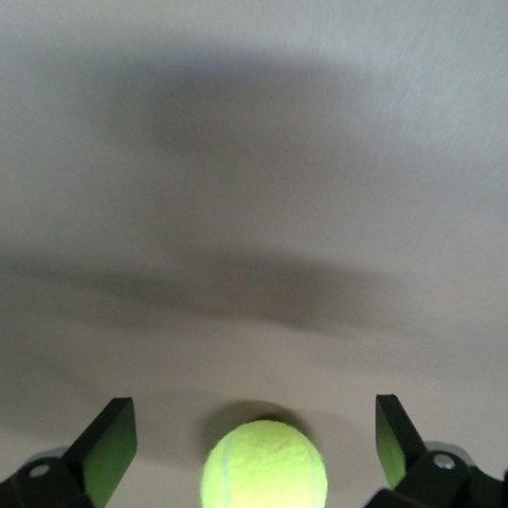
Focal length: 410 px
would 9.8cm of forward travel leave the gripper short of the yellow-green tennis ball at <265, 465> No
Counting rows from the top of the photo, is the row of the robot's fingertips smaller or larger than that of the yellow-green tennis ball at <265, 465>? Smaller
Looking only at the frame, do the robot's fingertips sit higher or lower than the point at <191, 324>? Lower
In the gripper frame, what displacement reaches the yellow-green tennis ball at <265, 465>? Right: 0.2cm / down: 5.4cm / forward: 4.1cm
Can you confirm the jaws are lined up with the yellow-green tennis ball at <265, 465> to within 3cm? No
